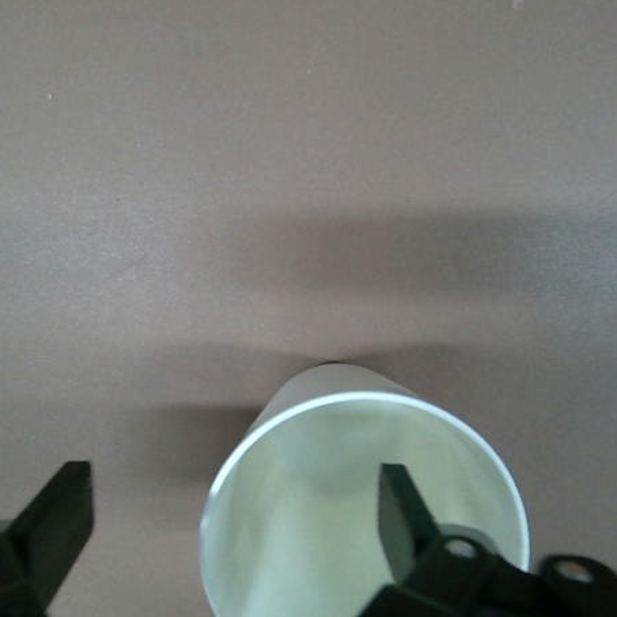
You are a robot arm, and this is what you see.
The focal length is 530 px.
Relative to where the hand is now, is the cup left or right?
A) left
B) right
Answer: B
